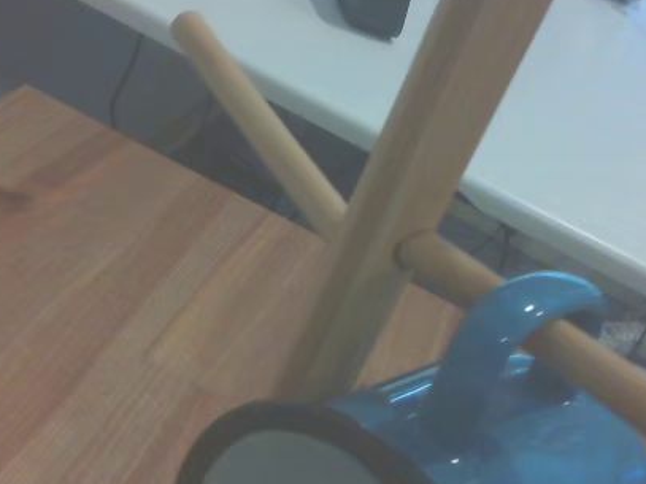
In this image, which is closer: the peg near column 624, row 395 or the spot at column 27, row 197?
The peg near column 624, row 395
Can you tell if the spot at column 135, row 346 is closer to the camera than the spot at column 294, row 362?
No
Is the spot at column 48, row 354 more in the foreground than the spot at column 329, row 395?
No
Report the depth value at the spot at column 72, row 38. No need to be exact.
1286 millimeters
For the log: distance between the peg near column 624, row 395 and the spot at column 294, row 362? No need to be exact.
78 millimeters
